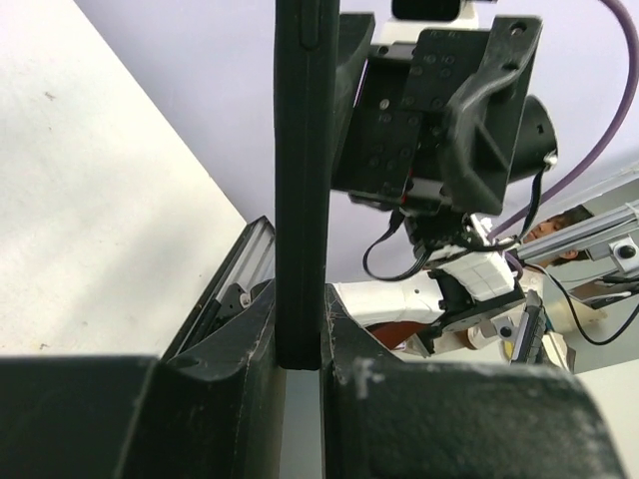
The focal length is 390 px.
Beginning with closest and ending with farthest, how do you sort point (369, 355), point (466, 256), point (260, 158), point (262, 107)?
point (369, 355)
point (466, 256)
point (262, 107)
point (260, 158)

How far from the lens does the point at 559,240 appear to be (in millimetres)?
690

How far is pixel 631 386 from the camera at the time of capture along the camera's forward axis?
2037mm

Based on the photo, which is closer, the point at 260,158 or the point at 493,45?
the point at 493,45

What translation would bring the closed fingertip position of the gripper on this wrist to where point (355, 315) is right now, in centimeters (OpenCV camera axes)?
(5.3, 7.3, 34.2)

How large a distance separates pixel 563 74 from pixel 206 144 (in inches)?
24.83

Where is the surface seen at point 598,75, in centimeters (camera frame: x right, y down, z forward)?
(46.3, -27.8, 63.9)

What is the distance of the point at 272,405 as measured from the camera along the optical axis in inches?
3.86

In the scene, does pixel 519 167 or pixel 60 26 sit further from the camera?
pixel 60 26

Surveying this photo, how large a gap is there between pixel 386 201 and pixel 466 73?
0.077 m

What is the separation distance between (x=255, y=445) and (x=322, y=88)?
0.073m

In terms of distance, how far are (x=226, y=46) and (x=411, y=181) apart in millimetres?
561

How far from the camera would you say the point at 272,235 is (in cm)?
80.8

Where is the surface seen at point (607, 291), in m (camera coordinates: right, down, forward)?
(0.435, 0.072, 0.582)

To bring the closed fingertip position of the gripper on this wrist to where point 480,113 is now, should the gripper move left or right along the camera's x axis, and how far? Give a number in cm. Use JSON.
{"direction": "right", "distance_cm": 7.6}

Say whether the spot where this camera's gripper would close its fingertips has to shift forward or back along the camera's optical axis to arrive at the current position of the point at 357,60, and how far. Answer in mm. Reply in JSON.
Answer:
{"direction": "forward", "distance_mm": 61}

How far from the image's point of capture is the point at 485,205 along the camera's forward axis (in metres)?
0.177

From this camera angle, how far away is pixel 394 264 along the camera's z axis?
86.9 centimetres

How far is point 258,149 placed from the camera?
736 mm

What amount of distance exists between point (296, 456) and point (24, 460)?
2.134 ft

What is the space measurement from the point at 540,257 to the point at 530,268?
0.026 metres

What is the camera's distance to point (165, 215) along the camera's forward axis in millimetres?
570

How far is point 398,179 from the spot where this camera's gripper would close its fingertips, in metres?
0.087

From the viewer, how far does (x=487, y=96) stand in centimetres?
16.8

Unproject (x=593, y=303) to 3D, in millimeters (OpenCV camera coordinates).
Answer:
(405, 88, 569)

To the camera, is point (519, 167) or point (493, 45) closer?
point (493, 45)

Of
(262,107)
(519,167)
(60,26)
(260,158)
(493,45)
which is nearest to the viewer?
(493,45)
